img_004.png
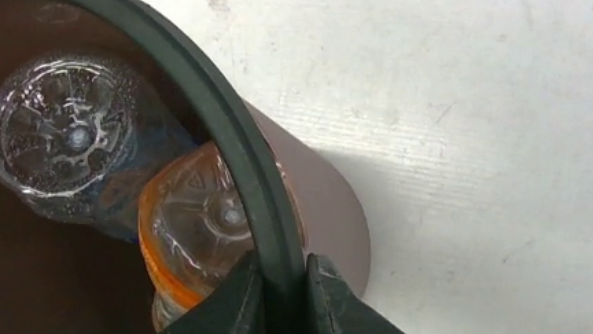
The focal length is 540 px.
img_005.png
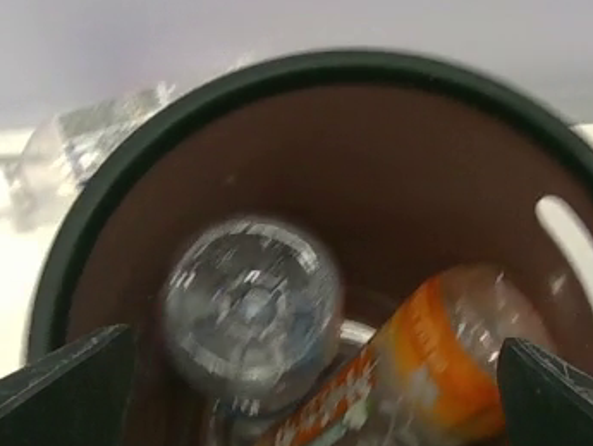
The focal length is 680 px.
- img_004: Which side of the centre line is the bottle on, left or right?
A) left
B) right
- A
